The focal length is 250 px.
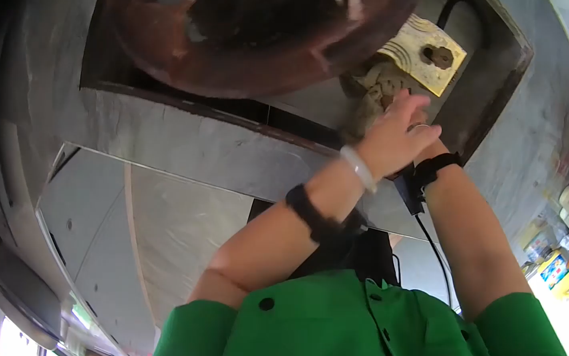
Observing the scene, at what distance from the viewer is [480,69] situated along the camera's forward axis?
35.6 cm

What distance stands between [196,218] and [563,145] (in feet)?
5.72

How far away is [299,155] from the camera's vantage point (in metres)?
0.35

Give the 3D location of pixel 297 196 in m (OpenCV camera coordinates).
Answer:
(0.014, 0.021, 0.275)

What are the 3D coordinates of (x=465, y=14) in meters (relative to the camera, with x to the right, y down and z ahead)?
(0.376, -0.394, 0.351)

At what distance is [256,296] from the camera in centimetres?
19.3

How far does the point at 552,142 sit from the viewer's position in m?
0.32

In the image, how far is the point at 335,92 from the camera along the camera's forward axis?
0.48 metres

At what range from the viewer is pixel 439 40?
27.7cm

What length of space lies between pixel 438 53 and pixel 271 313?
1.246 feet

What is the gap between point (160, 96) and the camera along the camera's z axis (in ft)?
0.96

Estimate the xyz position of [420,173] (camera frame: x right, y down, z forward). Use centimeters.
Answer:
(19.1, -1.0, 30.9)

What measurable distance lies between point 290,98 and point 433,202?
33.7 centimetres

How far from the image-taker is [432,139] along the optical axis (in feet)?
0.79

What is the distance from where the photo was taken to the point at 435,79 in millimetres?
312

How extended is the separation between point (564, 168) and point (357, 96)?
725mm
